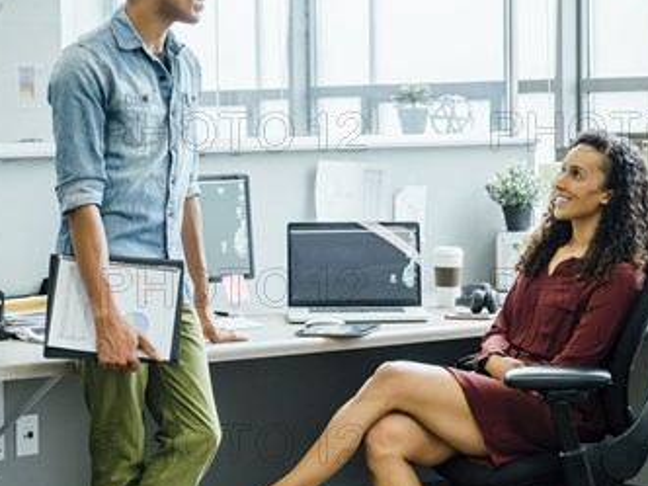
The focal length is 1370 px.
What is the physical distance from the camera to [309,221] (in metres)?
3.73

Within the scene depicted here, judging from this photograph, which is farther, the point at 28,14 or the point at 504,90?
the point at 28,14

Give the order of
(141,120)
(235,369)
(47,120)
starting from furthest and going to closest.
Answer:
(47,120) → (235,369) → (141,120)

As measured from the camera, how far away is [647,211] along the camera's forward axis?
3106 millimetres

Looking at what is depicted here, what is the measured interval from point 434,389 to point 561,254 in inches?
17.4

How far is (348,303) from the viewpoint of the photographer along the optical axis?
3.46m

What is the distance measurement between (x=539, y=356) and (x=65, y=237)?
3.58 ft

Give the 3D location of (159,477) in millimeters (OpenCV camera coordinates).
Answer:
(-334, 474, 2785)

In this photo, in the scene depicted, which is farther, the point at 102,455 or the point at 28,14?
the point at 28,14

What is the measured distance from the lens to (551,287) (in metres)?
3.11

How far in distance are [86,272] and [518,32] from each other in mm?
2064

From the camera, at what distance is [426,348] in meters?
3.89

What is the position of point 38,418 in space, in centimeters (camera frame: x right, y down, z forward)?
(-70, 43, 336)

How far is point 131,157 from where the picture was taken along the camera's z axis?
2.72m

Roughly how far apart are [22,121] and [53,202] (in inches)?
60.0

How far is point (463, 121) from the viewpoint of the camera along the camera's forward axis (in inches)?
170

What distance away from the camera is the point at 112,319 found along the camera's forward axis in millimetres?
2634

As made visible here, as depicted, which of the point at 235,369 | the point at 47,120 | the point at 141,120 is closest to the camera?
the point at 141,120

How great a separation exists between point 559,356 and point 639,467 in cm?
30

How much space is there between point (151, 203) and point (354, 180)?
3.74 feet

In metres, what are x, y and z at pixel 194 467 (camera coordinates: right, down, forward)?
(-0.27, 0.46, 2.82)

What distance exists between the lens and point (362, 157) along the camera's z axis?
3835 mm

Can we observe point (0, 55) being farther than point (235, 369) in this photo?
Yes
